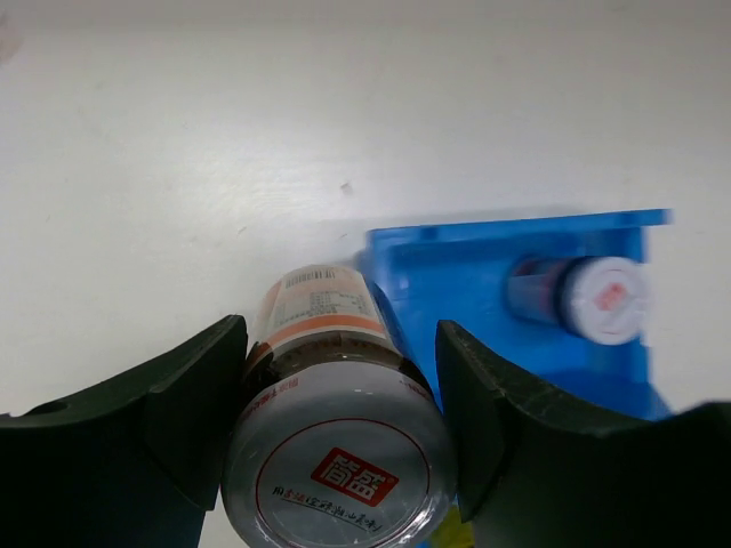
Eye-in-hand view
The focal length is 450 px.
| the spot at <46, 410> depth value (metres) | 0.07 |
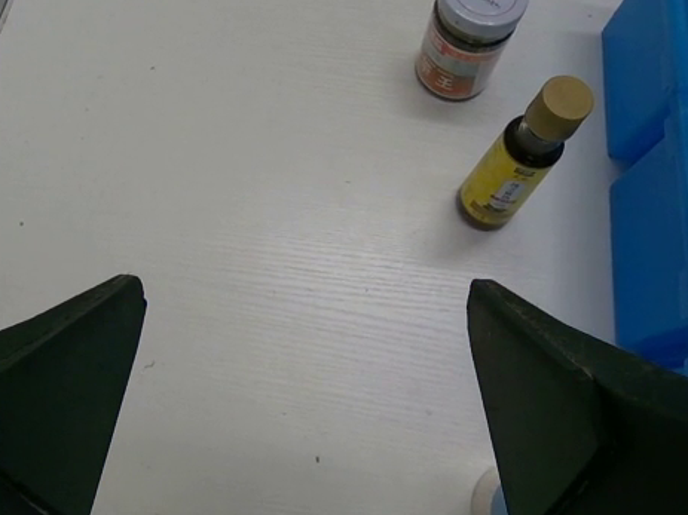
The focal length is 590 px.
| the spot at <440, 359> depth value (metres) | 0.41 |
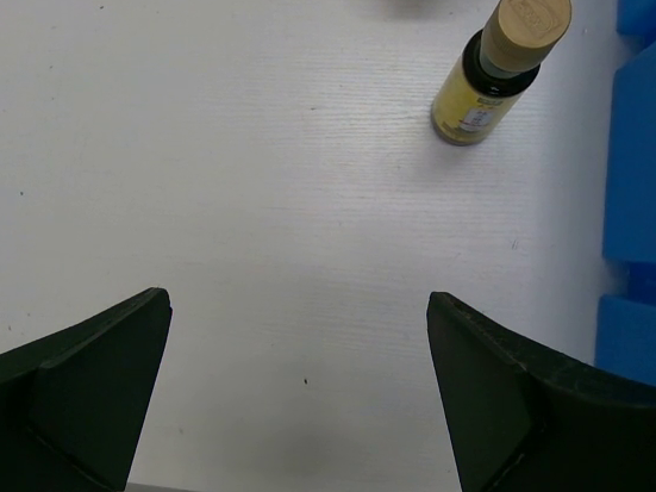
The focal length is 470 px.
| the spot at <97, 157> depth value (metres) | 0.36 |
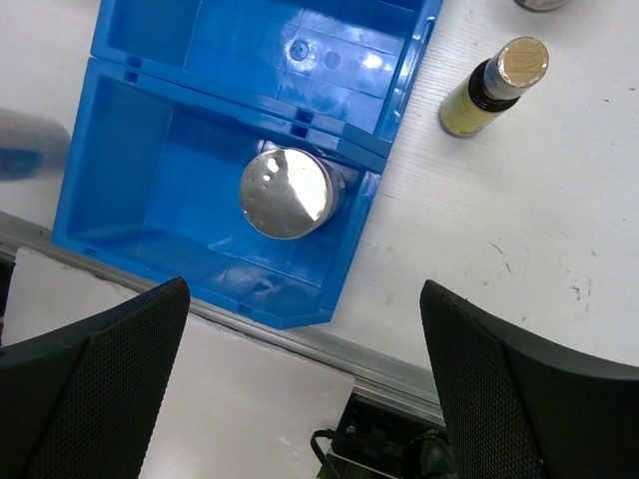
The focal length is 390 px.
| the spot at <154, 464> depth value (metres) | 0.46 |
